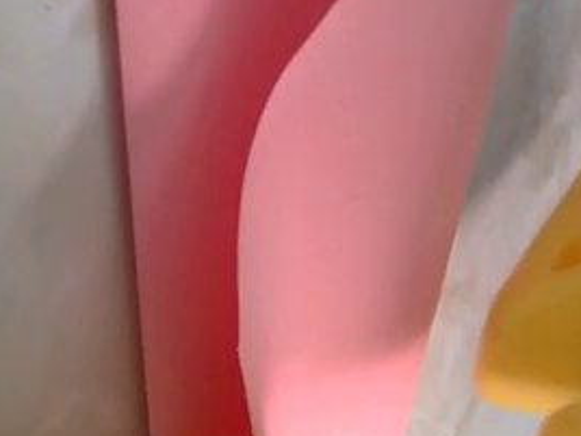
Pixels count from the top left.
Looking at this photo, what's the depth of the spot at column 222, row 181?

About 9.4 centimeters.

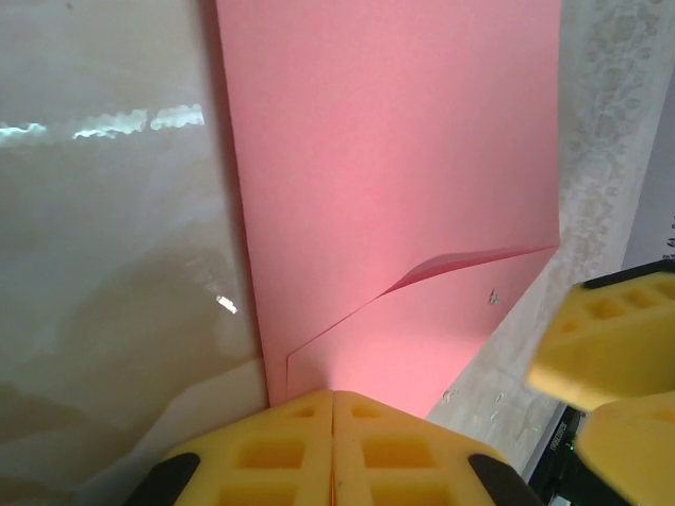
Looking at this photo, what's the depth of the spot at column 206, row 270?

About 6.3 centimeters.

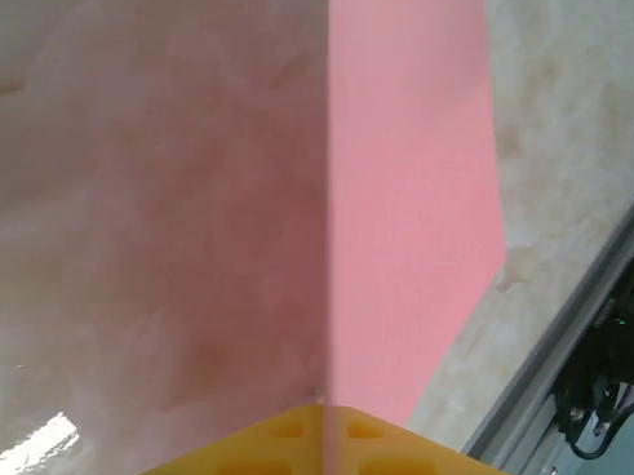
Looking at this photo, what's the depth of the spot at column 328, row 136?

About 20.2 centimeters.

